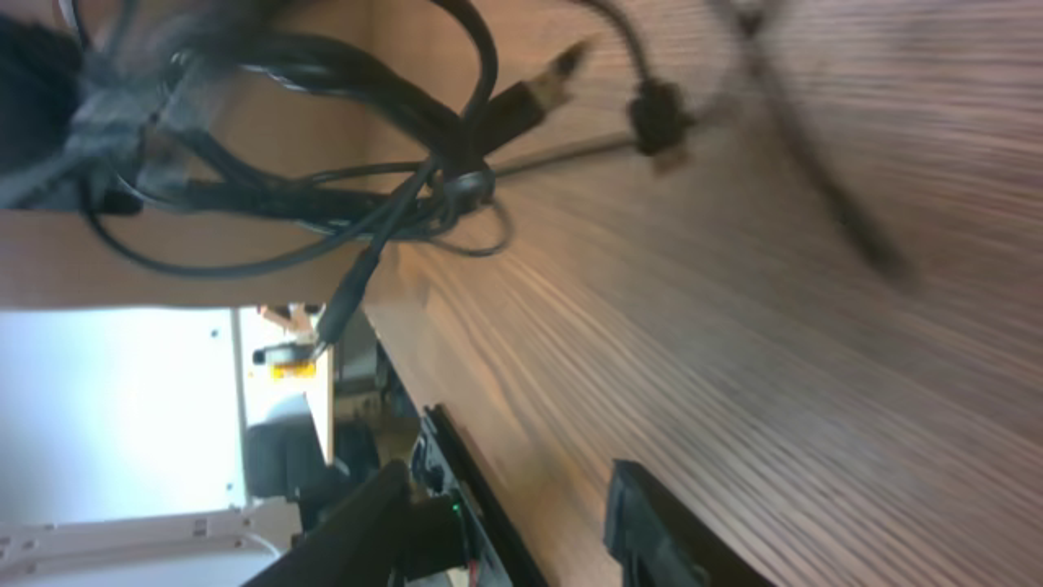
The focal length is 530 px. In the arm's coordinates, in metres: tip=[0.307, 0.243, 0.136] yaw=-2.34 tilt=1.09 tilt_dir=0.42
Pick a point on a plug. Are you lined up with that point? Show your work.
Plug: at (660, 121)
Spot straight below the gripper: (922, 384)
Offset right in the picture ≈ -0.121 m
Offset up in the picture ≈ 0.106 m
Picture right, in the arm's axes = (cos(yaw), sin(yaw)) = (cos(-2.34), sin(-2.34)) = (-0.696, -0.718)
Picture up, in the arm's axes = (-sin(yaw), cos(yaw)) = (0.718, -0.696)
Move = offset right × picture right + offset up × picture up = -0.121 × (-0.696, -0.718) + 0.106 × (0.718, -0.696) = (0.160, 0.013) m
New position = tip + move = (0.307, 0.243) + (0.160, 0.013) = (0.467, 0.256) m
Length of the move = √(0.160² + 0.013²) = 0.161 m
Lined up (within 0.02 m)? 0.161 ≥ 0.02, so no
